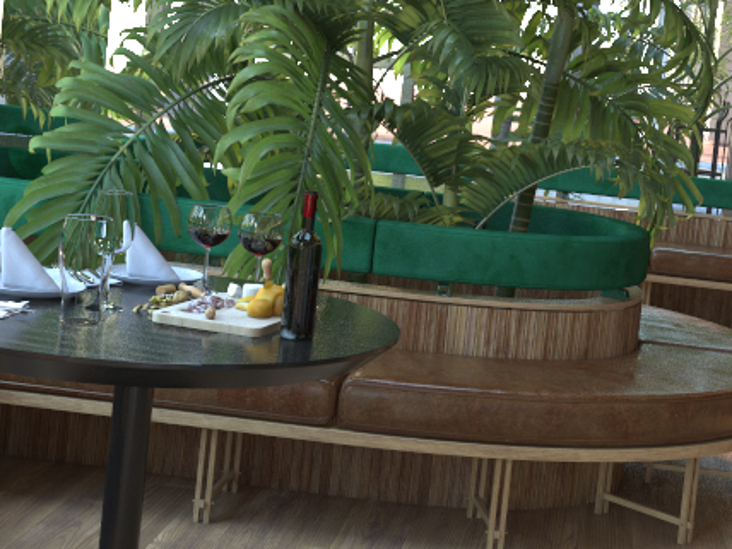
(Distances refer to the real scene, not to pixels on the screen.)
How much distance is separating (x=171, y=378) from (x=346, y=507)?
1.89 metres

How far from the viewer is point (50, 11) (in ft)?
15.6

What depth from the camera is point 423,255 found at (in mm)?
4574

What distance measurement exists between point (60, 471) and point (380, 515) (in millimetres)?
979

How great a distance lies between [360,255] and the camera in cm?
459

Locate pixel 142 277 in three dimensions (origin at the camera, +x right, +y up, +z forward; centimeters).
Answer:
(-52, 0, 366)

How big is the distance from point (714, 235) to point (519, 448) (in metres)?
4.69

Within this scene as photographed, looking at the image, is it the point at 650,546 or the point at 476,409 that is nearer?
the point at 476,409

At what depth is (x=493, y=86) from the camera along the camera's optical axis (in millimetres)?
4492

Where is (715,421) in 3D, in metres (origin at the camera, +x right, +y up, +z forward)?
(1.01, -0.43, 4.39)

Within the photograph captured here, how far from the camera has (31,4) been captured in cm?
502

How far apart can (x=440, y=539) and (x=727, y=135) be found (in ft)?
16.1

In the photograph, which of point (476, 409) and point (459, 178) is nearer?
point (476, 409)

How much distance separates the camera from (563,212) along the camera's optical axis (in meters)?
5.56

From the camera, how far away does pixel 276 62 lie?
4441 mm

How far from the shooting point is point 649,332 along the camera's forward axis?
17.4 feet

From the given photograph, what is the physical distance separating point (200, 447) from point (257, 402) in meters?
0.24

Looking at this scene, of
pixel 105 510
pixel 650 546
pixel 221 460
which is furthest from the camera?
pixel 221 460

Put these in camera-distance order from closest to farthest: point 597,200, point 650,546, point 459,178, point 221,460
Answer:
point 650,546
point 221,460
point 459,178
point 597,200

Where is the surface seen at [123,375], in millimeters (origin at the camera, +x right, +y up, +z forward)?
(-427, -175, 2784)

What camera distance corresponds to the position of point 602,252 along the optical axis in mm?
4688

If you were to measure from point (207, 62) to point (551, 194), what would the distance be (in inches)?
163

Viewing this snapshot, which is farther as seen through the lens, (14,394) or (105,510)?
(14,394)
